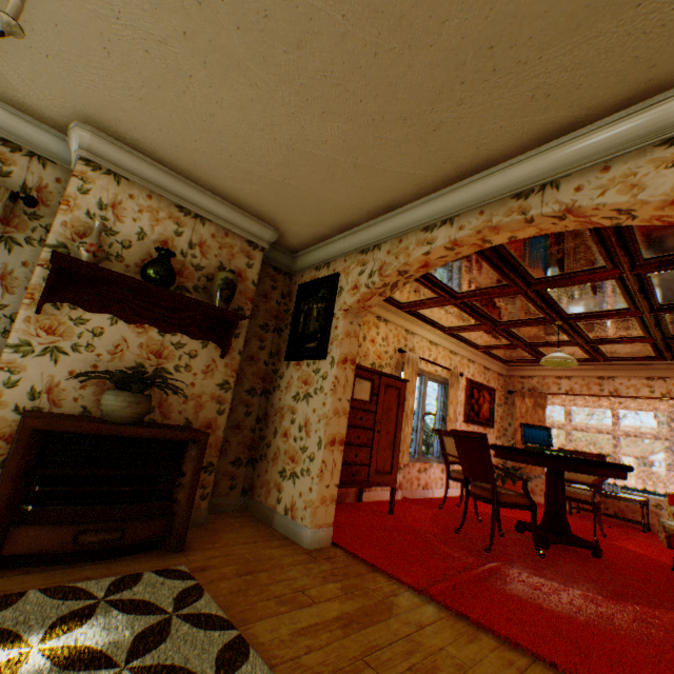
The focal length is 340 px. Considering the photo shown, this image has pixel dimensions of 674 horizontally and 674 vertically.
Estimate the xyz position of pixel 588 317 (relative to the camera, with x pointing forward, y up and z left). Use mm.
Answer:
(4938, 285, -3680)

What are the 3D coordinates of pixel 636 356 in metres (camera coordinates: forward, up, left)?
(6.48, -0.37, -5.76)

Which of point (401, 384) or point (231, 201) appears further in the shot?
point (401, 384)

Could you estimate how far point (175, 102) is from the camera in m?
2.45

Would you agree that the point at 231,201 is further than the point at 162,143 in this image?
Yes

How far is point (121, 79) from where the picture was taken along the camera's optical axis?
233 cm

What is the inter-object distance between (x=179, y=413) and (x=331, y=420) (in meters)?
1.44

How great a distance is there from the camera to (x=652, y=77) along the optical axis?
1.83 metres

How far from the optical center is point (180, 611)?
1.83 metres

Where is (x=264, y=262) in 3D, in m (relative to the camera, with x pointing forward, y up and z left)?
(4.31, 0.95, 0.92)

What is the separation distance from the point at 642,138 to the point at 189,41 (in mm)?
2732

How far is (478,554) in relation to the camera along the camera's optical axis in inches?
140

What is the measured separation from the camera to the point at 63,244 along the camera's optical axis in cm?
269

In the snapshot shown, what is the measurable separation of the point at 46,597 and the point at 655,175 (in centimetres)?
404

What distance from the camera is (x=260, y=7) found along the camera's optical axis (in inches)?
70.3

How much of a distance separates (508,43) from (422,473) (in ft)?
20.0

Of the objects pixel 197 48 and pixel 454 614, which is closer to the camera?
pixel 197 48

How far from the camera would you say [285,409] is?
389 cm

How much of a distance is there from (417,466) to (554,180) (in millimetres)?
5158

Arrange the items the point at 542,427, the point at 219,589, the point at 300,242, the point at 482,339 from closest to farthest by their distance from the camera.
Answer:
1. the point at 219,589
2. the point at 300,242
3. the point at 542,427
4. the point at 482,339

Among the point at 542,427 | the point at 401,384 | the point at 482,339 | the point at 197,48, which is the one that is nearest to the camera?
the point at 197,48

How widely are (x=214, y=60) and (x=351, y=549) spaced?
3.97m

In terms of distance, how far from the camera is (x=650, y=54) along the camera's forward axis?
5.66ft
